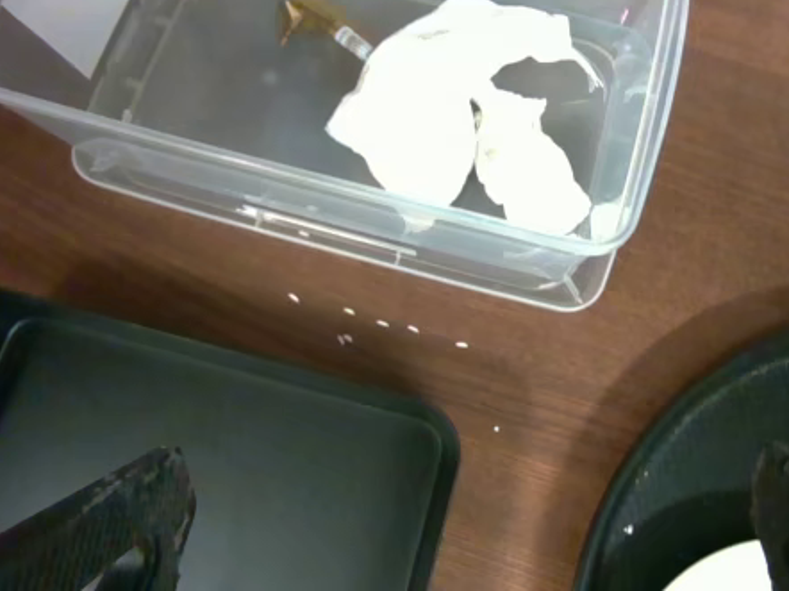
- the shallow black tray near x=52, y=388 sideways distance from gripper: 23.3 centimetres left
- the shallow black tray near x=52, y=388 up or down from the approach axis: down
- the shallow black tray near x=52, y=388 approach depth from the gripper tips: 18.4 centimetres
